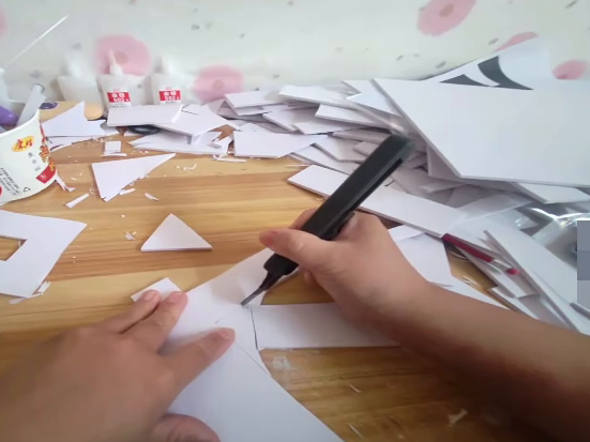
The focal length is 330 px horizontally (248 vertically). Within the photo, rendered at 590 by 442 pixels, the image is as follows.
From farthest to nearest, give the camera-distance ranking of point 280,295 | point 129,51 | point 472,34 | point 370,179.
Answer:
point 472,34 > point 129,51 > point 280,295 > point 370,179

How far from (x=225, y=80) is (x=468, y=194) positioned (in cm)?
38.3

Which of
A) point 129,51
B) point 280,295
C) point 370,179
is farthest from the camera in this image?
point 129,51

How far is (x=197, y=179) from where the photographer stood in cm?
36.1

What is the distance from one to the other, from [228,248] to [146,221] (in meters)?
0.087

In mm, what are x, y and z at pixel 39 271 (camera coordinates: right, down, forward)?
(-201, 55, 229)

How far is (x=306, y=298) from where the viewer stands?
266mm

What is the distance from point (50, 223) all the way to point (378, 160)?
28.1 centimetres

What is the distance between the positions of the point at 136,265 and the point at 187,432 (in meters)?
0.151

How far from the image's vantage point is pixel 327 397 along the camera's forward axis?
0.718 ft

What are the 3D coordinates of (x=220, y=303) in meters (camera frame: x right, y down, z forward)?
(-0.055, 0.082, 0.244)

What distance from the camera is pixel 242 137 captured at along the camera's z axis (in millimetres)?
437

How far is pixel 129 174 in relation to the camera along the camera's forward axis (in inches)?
13.58

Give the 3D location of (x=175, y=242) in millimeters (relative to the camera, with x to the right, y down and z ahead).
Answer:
(-104, 25, 279)

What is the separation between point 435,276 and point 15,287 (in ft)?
1.093

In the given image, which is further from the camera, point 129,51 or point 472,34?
point 472,34

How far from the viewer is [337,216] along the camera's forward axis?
221 millimetres

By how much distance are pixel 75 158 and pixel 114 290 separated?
241 mm

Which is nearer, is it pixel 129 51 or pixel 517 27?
pixel 129 51

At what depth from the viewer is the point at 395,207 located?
0.358m

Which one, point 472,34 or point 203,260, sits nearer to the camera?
point 203,260

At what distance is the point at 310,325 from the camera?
0.821ft

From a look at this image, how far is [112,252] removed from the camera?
261mm
